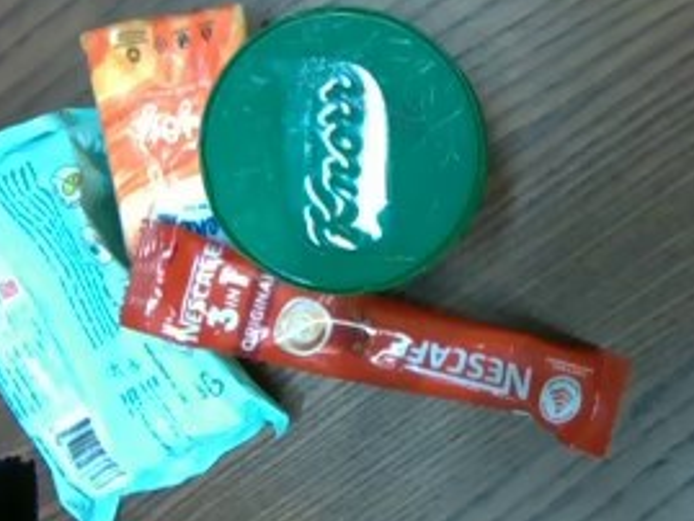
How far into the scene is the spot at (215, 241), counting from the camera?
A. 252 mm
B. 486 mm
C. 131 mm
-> A
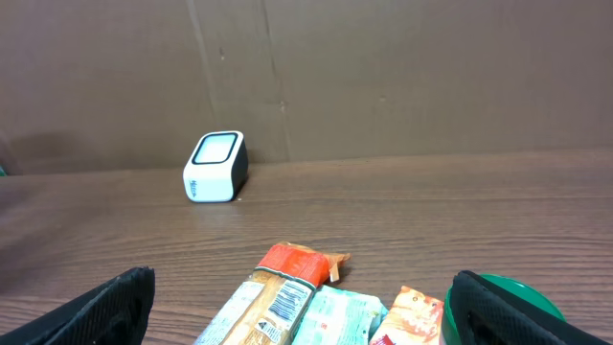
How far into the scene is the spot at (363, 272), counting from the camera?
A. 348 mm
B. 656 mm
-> A
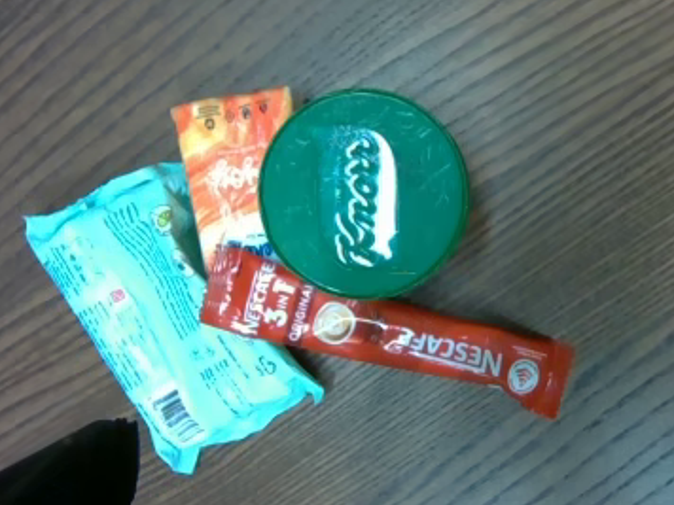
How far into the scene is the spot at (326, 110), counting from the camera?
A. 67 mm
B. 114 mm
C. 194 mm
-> C
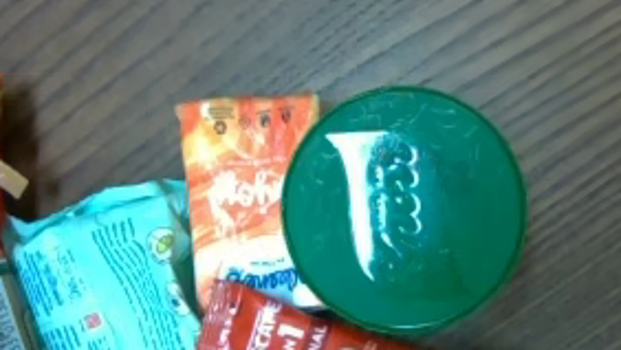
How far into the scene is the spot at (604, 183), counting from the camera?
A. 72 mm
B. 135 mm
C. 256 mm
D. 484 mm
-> C
